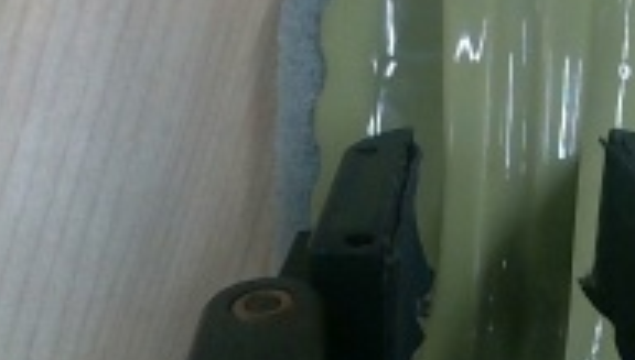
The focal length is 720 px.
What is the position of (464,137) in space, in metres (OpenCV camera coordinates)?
(0.023, -0.007, 0.109)

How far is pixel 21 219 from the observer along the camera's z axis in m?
0.172

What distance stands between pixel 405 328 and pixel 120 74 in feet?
0.338

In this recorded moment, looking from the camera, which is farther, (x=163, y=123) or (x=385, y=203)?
(x=163, y=123)

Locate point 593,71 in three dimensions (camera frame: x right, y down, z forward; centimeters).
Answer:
(4.4, -1.7, 10.9)

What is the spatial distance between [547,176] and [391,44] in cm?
4.1

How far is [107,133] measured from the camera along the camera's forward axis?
16.6 cm

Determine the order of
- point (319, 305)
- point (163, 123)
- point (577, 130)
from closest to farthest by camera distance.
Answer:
point (319, 305)
point (577, 130)
point (163, 123)

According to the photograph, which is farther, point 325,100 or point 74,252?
point 74,252

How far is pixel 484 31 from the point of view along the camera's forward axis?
4.40 inches

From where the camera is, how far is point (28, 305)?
0.174 meters

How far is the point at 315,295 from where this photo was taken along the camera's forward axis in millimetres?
75

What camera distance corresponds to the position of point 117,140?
0.166 meters

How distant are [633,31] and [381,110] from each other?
46mm

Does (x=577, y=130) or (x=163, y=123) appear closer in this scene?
(x=577, y=130)

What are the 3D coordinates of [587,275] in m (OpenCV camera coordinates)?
(0.041, 0.015, 0.103)

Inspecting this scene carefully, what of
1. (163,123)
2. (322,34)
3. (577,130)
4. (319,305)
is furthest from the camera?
(163,123)

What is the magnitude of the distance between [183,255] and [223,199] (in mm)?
16

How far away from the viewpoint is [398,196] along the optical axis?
3.45 inches

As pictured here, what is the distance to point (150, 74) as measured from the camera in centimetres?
16.3

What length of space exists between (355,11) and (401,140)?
36 millimetres

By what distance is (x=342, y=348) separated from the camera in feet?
0.256

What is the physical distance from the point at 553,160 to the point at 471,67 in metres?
0.023
